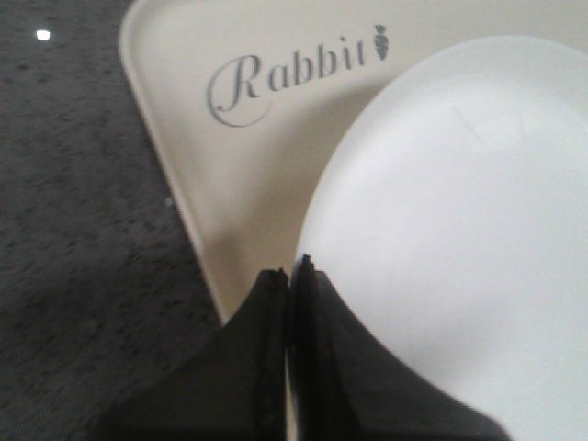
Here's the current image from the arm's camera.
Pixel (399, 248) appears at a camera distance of 0.16 meters.
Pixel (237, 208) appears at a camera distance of 0.19 meters.
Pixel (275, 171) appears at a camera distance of 0.20 meters.
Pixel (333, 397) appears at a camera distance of 0.07 meters.
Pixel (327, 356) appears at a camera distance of 0.08 meters.
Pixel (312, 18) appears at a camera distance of 0.22 meters.
